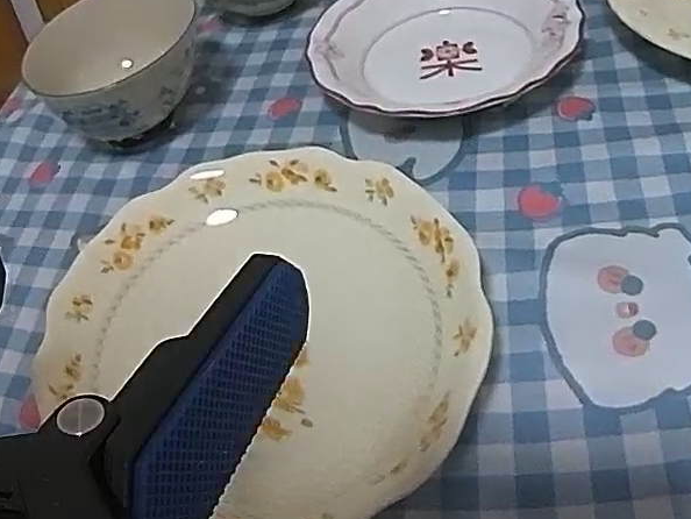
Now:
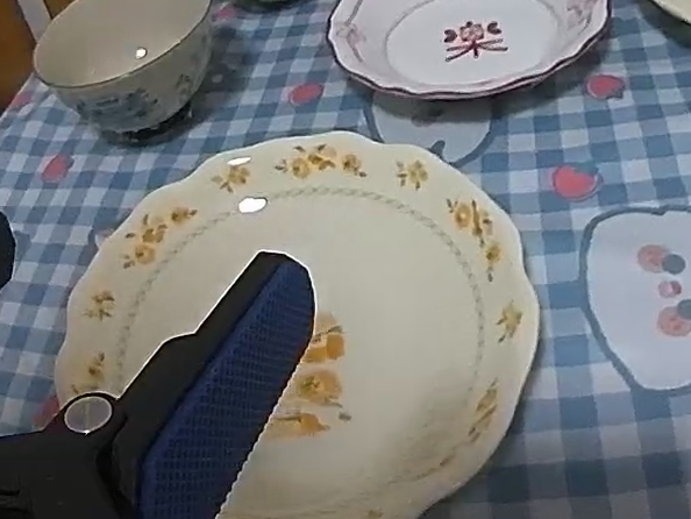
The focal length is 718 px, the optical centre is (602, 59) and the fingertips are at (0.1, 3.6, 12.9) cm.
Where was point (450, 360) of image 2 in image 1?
[407, 371]
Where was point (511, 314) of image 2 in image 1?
[466, 330]
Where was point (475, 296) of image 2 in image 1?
[434, 311]
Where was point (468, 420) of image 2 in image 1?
[419, 430]
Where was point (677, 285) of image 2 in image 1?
[634, 306]
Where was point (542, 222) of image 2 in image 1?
[505, 241]
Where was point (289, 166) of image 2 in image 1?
[263, 180]
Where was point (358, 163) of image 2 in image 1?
[329, 178]
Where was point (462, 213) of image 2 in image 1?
[425, 230]
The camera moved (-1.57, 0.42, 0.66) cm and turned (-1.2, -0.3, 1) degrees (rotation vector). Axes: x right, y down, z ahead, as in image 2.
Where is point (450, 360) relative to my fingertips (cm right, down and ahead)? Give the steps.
Same point in image 1: (407, 371)
Lens distortion: too large to triangulate
Depth by eye ≈ 26.5 cm
Right of the camera ≈ -6.1 cm
Down from the camera ≈ 12.0 cm
From the fingertips = (right, down, depth) - fingertips = (-6.1, 12.0, 26.5) - (0.1, 3.6, 12.9) = (-6.2, 8.4, 13.6) cm
If I closed now, would that point be between the fingertips? no
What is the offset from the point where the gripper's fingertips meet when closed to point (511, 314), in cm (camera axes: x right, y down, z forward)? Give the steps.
Same point in image 1: (466, 330)
Lens distortion: too large to triangulate
Depth by eye ≈ 26.4 cm
Right of the camera ≈ -3.5 cm
Down from the camera ≈ 9.9 cm
From the fingertips = (right, down, depth) - fingertips = (-3.5, 9.9, 26.4) - (0.1, 3.6, 12.9) = (-3.6, 6.3, 13.5) cm
If I closed now, would that point be between the fingertips? no
